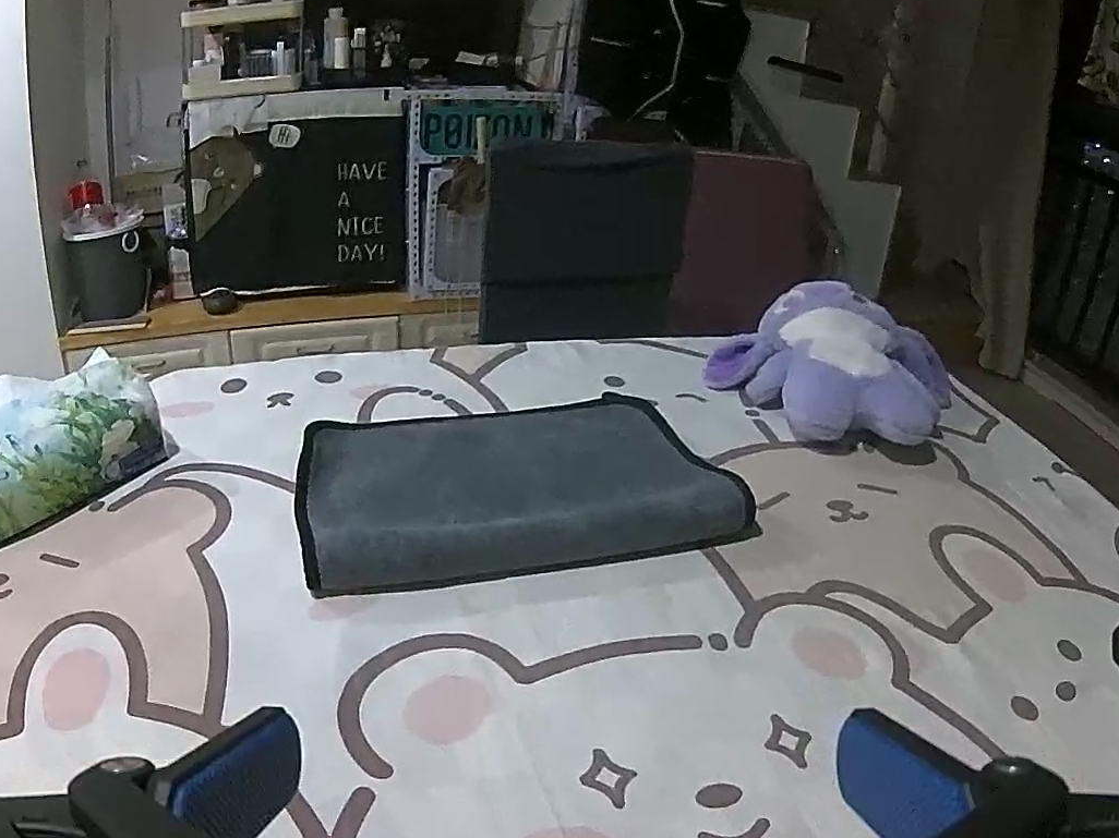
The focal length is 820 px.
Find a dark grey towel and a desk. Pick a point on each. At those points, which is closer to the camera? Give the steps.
Dark grey towel: at (509, 500), depth ≈ 55.1 cm
Desk: at (572, 713), depth ≈ 42.2 cm
Compare the depths: 42.2 < 55.1
Closer: desk
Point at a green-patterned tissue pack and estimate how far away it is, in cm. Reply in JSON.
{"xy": [46, 457], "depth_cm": 47.9}
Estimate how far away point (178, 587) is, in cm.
46.7
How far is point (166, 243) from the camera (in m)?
2.106
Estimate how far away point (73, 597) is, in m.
0.448
